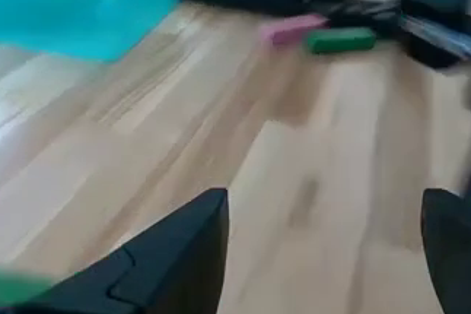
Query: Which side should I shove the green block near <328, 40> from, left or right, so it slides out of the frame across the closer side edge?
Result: Left
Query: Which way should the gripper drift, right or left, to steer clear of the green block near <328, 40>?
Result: Left
